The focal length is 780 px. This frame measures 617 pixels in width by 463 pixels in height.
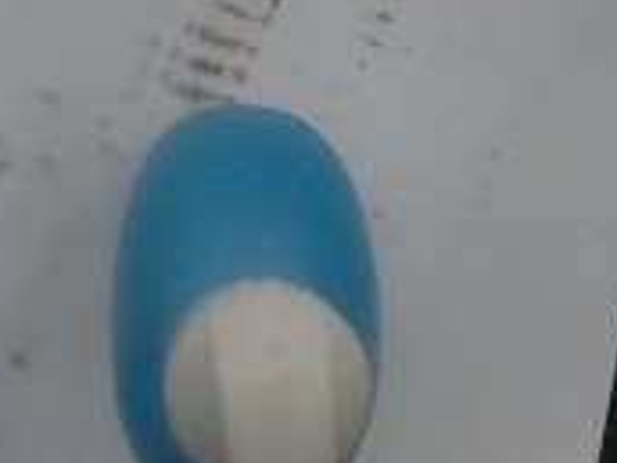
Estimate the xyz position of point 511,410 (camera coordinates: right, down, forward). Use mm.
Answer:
(82, 75, 334)

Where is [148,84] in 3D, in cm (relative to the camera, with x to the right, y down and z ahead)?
(-6.2, -5.7, 29.8)

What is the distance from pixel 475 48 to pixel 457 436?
156 mm

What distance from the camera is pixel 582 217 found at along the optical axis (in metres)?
0.335

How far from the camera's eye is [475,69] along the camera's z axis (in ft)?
1.057

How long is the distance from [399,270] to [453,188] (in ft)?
0.128

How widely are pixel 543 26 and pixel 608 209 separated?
3.06 inches

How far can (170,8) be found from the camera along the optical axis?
0.977 ft

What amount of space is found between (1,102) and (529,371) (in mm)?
237

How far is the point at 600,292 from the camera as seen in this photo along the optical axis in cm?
33.8

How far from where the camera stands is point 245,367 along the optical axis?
115mm

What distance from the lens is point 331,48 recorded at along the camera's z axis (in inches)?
12.23

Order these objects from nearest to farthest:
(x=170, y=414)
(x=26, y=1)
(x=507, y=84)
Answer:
(x=170, y=414) → (x=26, y=1) → (x=507, y=84)

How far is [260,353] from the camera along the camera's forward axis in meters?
0.116

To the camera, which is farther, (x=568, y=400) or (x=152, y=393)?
(x=568, y=400)

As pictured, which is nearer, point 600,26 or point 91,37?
point 91,37

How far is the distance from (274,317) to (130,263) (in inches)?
1.59

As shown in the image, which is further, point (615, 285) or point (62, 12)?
point (615, 285)

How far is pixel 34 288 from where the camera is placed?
0.293m

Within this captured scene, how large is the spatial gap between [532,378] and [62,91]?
22.2 cm

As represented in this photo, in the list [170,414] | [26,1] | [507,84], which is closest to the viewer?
[170,414]

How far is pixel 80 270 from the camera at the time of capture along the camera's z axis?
0.296m

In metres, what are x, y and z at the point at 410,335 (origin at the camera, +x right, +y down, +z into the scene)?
(0.040, 0.042, 0.323)
